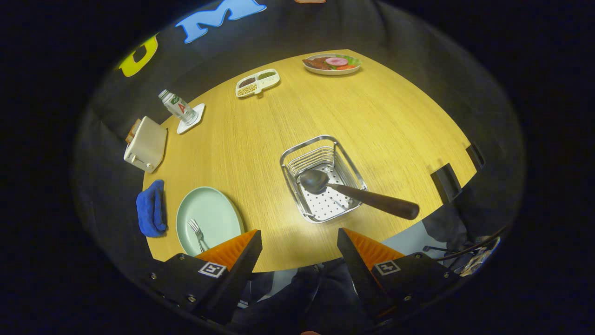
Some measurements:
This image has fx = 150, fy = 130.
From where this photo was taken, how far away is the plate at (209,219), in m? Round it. 0.27 metres
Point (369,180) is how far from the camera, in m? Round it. 0.24 metres
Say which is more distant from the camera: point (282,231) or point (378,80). point (378,80)
